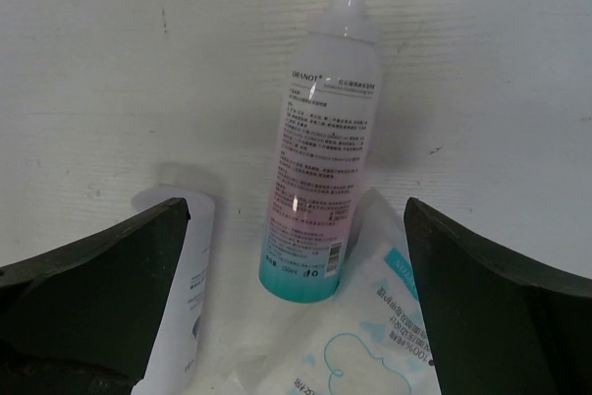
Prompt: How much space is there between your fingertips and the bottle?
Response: Roughly 3.1 cm

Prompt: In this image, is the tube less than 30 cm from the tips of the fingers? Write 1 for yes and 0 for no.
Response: 1

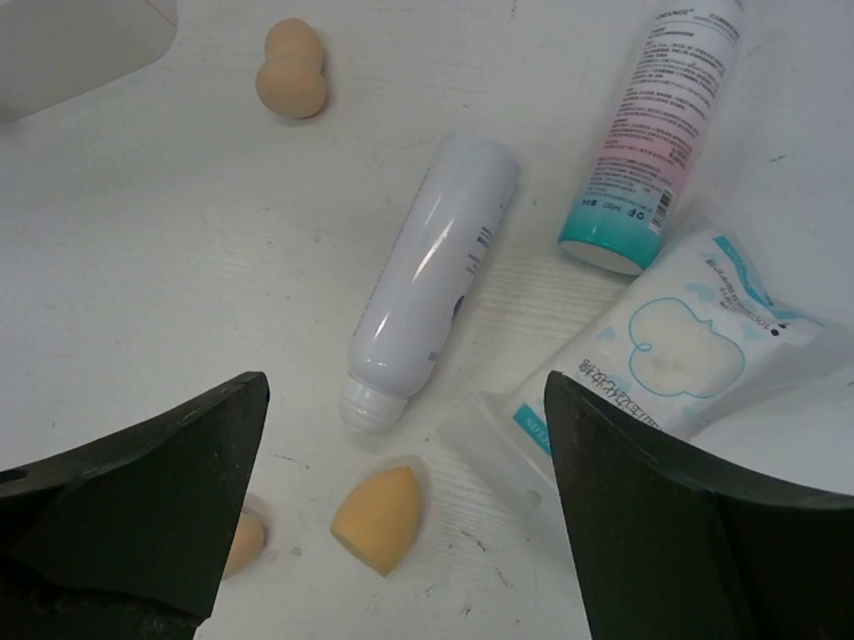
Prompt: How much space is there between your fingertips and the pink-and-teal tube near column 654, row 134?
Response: Roughly 16.4 cm

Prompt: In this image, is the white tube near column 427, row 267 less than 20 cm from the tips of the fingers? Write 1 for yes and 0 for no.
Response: 1

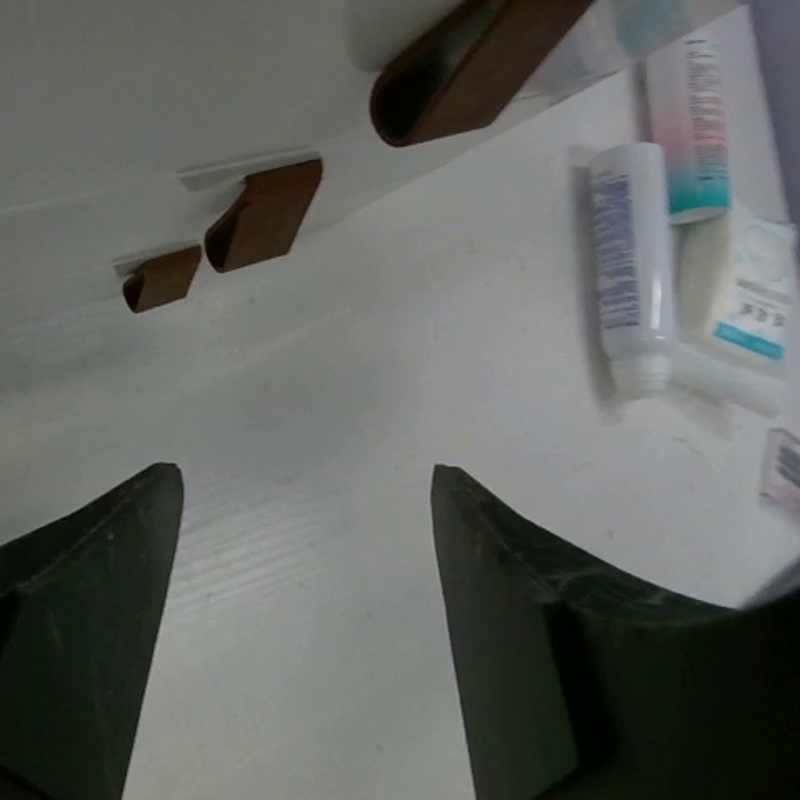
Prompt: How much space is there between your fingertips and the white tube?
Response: Roughly 32.4 cm

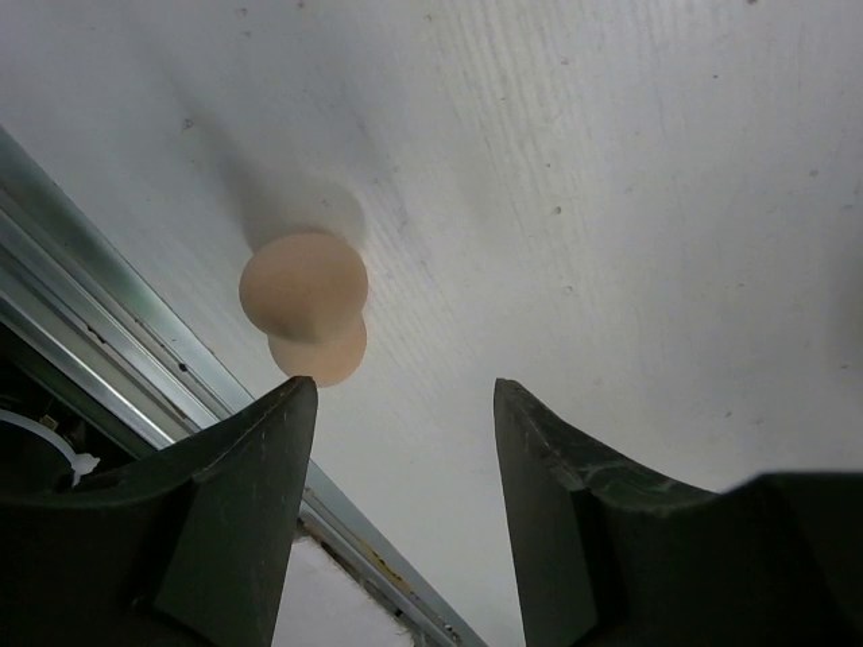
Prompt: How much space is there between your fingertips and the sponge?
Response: Roughly 3.8 cm

